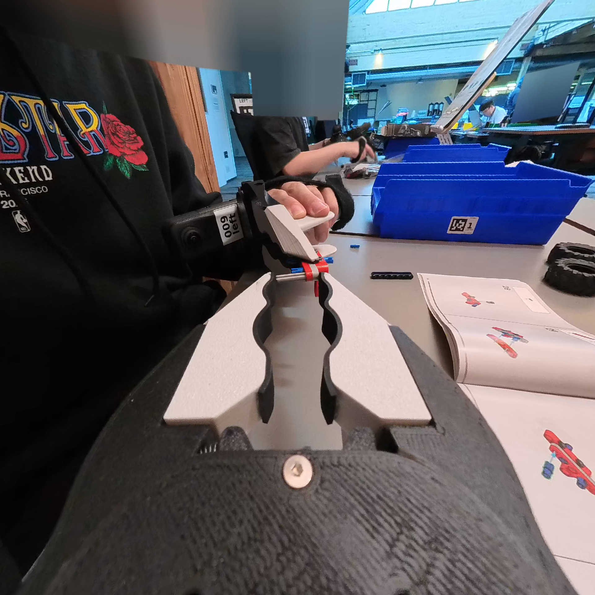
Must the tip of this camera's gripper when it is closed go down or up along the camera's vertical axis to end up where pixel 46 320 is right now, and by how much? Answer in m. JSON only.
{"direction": "down", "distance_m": 0.032}

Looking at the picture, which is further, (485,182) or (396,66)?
(396,66)

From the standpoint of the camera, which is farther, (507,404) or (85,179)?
(85,179)

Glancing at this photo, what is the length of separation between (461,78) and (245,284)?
6922 mm

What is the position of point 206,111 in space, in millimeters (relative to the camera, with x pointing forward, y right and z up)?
(3829, -1390, 2854)

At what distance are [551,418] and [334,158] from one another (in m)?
1.098

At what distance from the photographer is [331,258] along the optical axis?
0.177 m

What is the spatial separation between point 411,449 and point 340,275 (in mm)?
310

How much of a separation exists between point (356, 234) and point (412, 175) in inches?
8.79

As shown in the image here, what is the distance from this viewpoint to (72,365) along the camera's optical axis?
215mm

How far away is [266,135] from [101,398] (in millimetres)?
1076

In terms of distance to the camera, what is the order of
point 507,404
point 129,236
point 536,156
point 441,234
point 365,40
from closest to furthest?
point 507,404
point 129,236
point 441,234
point 536,156
point 365,40

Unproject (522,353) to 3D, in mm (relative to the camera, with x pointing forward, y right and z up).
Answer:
(196, 176, -44)

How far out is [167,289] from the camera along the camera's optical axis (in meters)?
0.312

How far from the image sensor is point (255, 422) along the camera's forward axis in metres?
0.075

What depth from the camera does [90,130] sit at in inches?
9.35

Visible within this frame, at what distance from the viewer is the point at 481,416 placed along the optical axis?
6.4 cm

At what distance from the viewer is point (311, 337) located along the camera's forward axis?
25.5 centimetres

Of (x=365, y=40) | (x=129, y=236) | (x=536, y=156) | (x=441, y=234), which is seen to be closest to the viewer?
(x=129, y=236)

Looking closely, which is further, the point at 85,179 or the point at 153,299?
the point at 153,299

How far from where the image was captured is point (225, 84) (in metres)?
4.290

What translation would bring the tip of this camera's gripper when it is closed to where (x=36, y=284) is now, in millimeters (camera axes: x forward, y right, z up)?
(35, -196, -5)

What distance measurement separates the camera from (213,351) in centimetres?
8.2

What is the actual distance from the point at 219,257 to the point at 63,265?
0.199 meters

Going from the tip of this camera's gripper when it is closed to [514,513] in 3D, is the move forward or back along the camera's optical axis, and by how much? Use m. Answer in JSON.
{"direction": "back", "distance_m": 0.105}

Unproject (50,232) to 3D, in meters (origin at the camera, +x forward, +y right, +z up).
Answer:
(0.193, -0.191, 0.050)

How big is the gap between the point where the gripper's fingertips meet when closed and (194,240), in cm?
15.6
